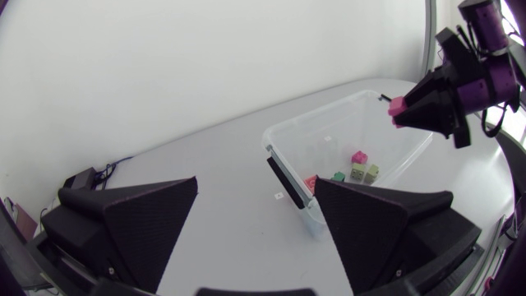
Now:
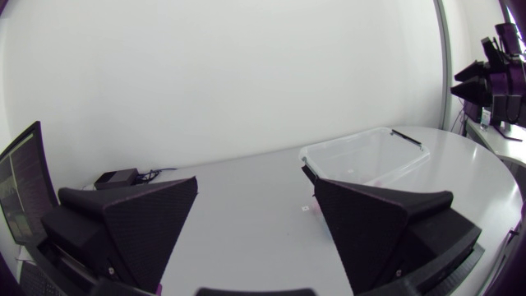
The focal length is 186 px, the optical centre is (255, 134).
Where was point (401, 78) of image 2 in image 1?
[377, 27]
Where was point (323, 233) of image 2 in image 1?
[304, 228]
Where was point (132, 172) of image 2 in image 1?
[90, 172]
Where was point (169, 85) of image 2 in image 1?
[103, 66]
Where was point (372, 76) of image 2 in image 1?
[344, 24]
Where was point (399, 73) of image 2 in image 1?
[375, 22]
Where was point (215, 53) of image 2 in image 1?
[149, 16]
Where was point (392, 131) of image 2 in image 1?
[381, 96]
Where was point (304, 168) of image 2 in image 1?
[270, 160]
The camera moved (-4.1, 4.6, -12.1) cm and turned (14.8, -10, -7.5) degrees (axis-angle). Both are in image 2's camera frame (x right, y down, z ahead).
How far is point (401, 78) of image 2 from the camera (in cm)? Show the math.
Match in image 1: (377, 27)
Lens distortion: too large to triangulate
Depth by eye ~ 77.0 cm
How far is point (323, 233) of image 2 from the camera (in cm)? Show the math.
Match in image 1: (304, 228)
Lens distortion: too large to triangulate
Depth by eye ~ 37.2 cm
